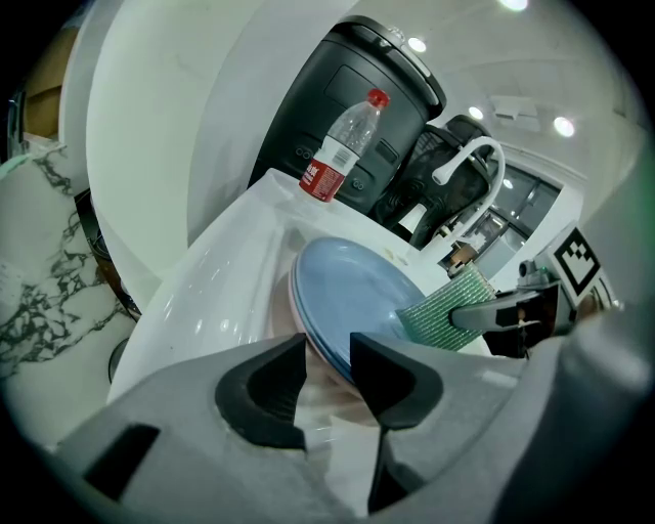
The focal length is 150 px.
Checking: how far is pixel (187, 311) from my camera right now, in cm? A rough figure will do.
The camera is 7cm from pixel (187, 311).
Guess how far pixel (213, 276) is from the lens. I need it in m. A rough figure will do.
0.09m, roughly.
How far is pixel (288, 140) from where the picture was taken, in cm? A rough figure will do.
Its depth is about 40cm.
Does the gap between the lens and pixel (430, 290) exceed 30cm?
yes
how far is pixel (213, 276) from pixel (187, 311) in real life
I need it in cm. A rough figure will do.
Somewhere around 3cm.
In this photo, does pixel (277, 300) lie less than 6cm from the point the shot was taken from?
no
